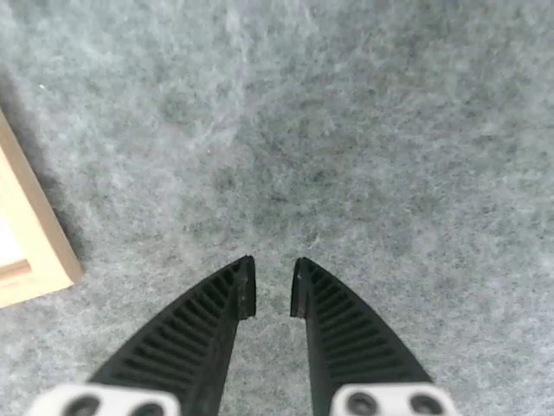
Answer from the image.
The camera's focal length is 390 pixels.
Depth estimate for the surface at (272, 109), please. Use inches. Just the number. 4.9
Give me the depth of the surface at (425, 16). Use inches. Just the number. 4.6
I want to know how far the surface at (40, 319) is from the camera. Use inches. Just the number. 5.7
Estimate the depth separation of the surface at (59, 358) relative to the surface at (473, 36). Use inches. Just the number. 1.2
Less than 2 in from the camera: is that where the surface at (21, 143) is? no
What's the depth to the surface at (224, 99) (inches)? Just the number. 4.8
how far between the surface at (272, 109) and the surface at (40, 319)
Use inches. Just the number. 4.5
Distance between the surface at (224, 99) and the surface at (473, 36) please
Use inches. Just the number. 3.1
